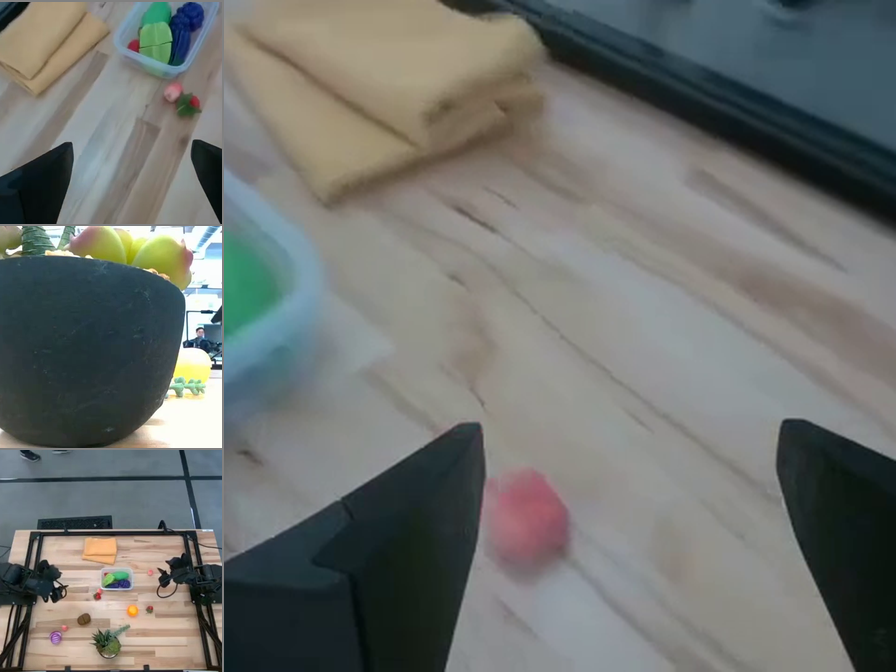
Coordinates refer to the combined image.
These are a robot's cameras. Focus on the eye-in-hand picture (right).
What's the z-distance of the pink ball at pixel (527, 518) from the camera?
Depth: 20.3 cm.
Check whether the point at (699, 493) lies at a greater depth than the point at (841, 447). Return a boolean.
true
The point at (861, 376) — depth?
26.2 cm from the camera.
When you look at this photo, can you tell me which of the two, the point at (345, 43) or the point at (230, 176), is positioned farther away from the camera that took it?
It's the point at (345, 43).
So how far away from us is the point at (628, 292) in this picture?
Looks like 29.2 cm.
Camera-to-point at (443, 600) range?
That's 8.3 cm.
Find the real distance, not the image one, between the point at (628, 292) and the pink ball at pixel (527, 518).
Straight line: 12.9 cm.
How far is the point at (345, 43) from the point at (861, 376)?
About 34.2 cm, straight-line.
